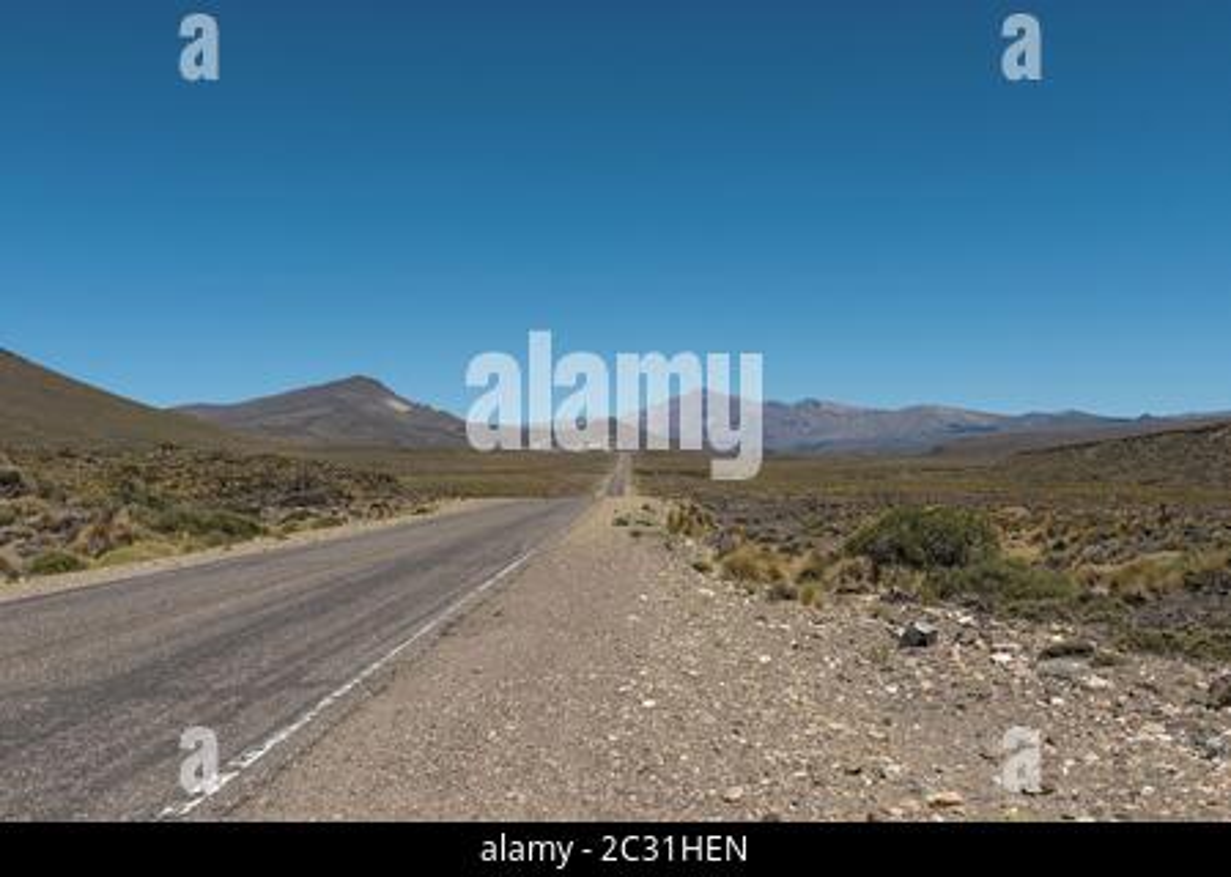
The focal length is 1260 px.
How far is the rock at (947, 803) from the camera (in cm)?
838.3
